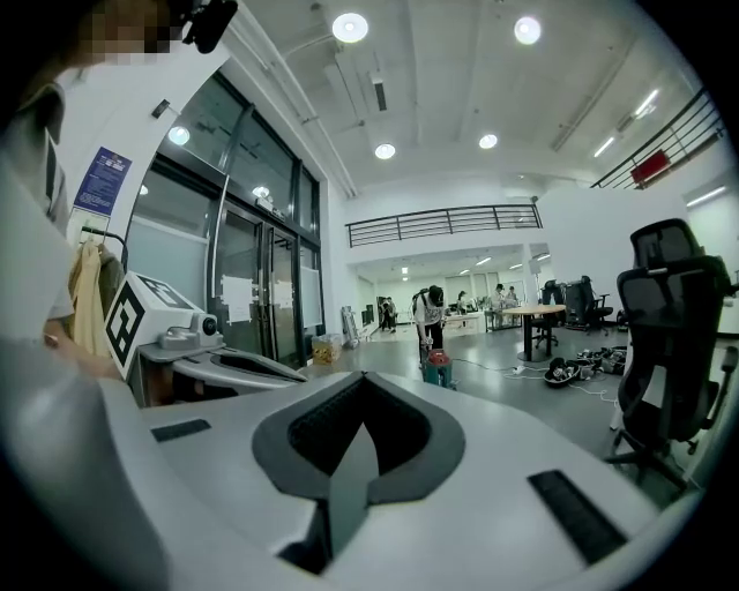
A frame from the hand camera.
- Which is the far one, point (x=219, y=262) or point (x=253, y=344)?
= point (x=253, y=344)
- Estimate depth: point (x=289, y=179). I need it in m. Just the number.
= 3.23
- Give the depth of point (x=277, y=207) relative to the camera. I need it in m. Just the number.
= 2.87
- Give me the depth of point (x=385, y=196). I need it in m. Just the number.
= 5.29
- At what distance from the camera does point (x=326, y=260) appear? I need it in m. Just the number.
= 4.12
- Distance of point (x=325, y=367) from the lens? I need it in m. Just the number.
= 2.98
